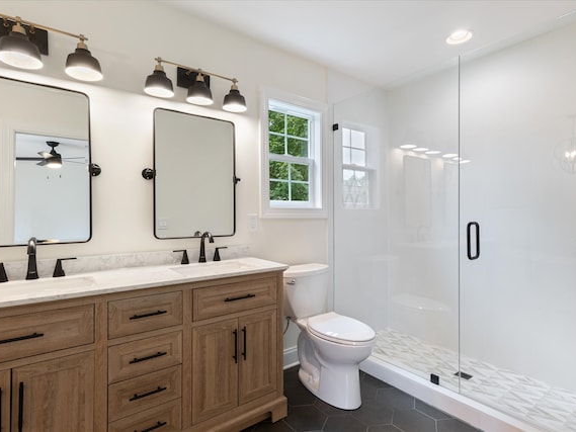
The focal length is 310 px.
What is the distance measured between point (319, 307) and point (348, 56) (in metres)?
2.11

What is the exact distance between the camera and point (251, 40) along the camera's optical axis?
2.36 m

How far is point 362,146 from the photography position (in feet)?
10.0

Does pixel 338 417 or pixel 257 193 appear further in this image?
pixel 257 193

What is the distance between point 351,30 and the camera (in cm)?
222

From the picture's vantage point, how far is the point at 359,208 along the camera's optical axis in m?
3.00

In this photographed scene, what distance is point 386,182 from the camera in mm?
3071

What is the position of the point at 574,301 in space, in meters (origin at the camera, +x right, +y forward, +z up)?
(2.01, 2.09, -0.60)

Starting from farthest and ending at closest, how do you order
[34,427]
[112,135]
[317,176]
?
1. [317,176]
2. [112,135]
3. [34,427]

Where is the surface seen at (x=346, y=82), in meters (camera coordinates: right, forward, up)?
(0.58, 2.98, 1.31)

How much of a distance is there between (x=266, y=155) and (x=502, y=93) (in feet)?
6.58

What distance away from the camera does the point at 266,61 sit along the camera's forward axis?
2444 millimetres

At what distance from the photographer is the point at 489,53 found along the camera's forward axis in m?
2.51

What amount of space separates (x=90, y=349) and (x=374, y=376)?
197 centimetres

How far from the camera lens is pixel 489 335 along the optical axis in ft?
8.25

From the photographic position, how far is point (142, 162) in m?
1.91

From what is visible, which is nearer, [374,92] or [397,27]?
[397,27]

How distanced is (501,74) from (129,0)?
279 centimetres

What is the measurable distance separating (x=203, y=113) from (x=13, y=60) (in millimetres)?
981

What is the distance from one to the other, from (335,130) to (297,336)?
6.22ft

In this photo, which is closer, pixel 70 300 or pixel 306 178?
pixel 70 300

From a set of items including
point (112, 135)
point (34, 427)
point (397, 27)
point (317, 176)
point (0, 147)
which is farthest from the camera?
point (317, 176)

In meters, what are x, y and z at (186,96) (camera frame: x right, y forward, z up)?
(-0.67, 2.06, 0.80)
